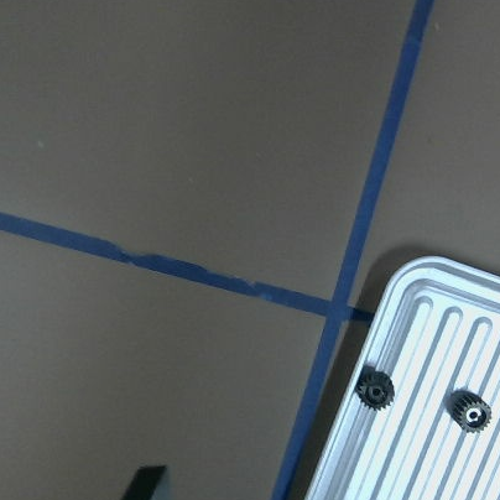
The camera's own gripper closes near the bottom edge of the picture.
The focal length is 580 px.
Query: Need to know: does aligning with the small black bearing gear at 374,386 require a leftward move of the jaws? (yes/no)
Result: no
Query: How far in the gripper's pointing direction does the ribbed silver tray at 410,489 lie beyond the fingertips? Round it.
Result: 20 cm
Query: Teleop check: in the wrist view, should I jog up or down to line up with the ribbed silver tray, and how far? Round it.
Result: down 10 cm
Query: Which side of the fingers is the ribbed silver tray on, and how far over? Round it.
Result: right 6 cm
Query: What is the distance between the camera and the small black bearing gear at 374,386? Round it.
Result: 35 cm
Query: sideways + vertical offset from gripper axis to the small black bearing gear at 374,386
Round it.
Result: right 3 cm, down 3 cm
